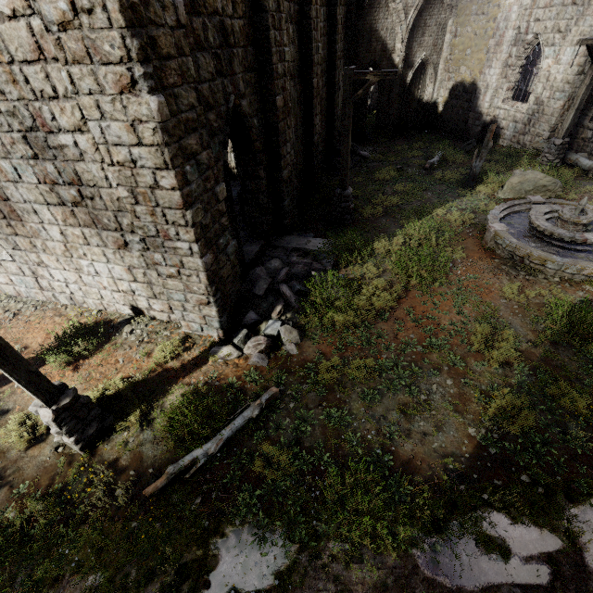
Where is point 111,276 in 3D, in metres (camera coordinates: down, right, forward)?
(-0.50, -4.67, 7.48)

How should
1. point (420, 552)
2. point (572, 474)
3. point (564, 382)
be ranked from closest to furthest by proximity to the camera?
point (420, 552)
point (572, 474)
point (564, 382)

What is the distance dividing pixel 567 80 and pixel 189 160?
61.0 feet

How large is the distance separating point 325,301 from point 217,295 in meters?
2.70

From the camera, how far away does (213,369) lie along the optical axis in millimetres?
6648

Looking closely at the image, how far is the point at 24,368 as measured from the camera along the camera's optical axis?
174 inches

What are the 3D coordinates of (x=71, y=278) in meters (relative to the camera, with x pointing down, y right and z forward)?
(-0.49, -6.13, 8.09)

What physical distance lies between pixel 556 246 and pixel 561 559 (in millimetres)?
7678

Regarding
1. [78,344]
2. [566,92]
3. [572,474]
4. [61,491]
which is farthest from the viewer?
[566,92]

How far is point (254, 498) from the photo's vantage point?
4.67 metres

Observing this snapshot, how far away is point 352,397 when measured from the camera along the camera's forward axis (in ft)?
19.1

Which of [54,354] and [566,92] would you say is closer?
[54,354]

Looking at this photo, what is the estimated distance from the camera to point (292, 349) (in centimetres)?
679

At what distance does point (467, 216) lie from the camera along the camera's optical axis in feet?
35.1

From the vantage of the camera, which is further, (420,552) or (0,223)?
(0,223)

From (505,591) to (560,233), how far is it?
8.33 m

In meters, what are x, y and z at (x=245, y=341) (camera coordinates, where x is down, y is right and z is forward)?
(1.06, -1.21, 6.97)

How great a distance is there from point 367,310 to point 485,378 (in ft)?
9.26

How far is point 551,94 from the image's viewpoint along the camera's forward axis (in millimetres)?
14555

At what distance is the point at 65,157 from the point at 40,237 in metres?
2.96

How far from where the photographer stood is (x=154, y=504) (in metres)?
4.76

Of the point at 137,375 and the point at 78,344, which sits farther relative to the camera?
the point at 78,344

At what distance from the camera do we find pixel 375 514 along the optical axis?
14.0 feet
